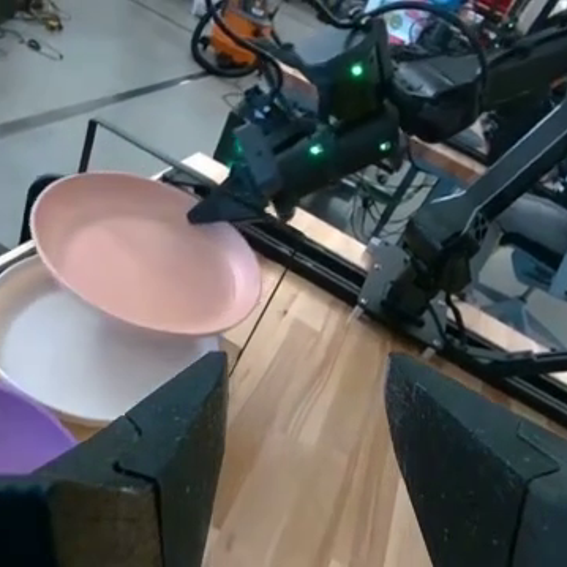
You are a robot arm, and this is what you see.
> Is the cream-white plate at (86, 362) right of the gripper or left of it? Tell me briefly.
Easy: left.
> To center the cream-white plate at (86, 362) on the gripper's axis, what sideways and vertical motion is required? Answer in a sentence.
It's 154 mm to the left and 139 mm down in the gripper's frame.
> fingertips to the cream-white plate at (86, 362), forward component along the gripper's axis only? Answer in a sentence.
That'd be 262 mm.
